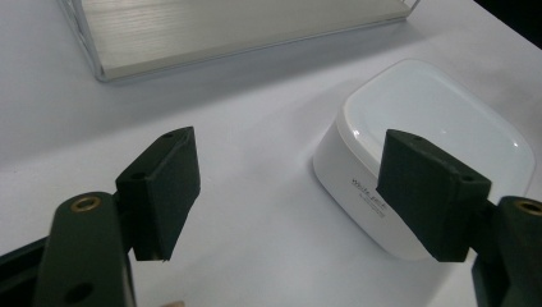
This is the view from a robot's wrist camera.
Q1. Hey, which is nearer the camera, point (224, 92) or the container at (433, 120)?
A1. the container at (433, 120)

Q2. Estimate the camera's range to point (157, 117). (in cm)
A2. 20.2 cm

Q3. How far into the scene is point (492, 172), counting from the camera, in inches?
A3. 6.7 in

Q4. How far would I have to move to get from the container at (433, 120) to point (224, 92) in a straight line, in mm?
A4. 157 mm

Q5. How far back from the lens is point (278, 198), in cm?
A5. 19.3 cm

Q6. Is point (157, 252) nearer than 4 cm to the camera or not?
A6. no

